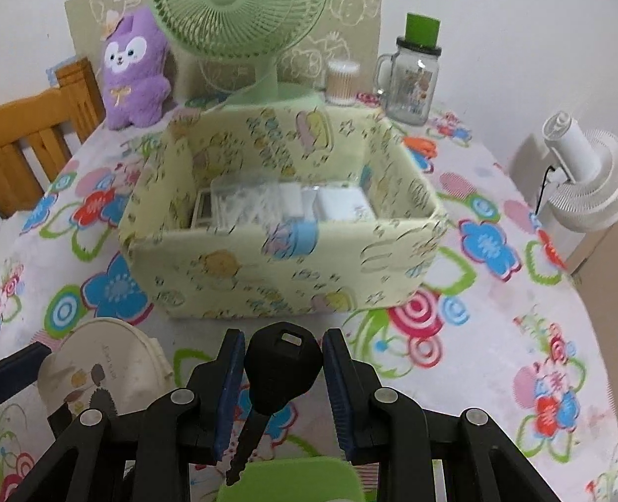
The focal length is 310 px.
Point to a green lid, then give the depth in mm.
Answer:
(422,30), 338 mm

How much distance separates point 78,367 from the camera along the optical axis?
0.102 meters

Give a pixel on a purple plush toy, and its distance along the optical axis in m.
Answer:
(135, 71), 0.373 m

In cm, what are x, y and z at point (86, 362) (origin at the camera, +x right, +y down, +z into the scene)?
(-9.8, 4.9, 10.3)

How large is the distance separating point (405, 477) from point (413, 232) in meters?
0.135

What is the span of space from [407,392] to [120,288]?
255 millimetres

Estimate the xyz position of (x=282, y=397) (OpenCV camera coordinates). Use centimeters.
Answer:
(-1.0, 5.8, 11.1)

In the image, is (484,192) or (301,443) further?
(484,192)

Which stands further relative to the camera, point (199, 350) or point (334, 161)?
point (334, 161)

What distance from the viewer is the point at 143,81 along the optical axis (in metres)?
0.390

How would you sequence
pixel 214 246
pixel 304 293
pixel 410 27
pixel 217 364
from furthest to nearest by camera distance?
pixel 410 27
pixel 304 293
pixel 214 246
pixel 217 364

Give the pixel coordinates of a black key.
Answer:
(281, 368)

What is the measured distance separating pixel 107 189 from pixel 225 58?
22.9 centimetres

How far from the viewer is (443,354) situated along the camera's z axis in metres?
0.214

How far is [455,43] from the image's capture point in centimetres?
45.9

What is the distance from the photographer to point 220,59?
32.3cm

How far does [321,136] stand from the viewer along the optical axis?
270 mm

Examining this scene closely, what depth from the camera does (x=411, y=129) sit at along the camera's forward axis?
0.447 meters

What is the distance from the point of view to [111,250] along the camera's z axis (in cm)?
26.4

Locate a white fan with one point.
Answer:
[588, 185]

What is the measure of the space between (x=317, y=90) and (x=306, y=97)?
97 millimetres

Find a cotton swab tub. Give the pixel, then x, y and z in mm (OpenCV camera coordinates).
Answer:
[343, 81], at (62, -284, 455)
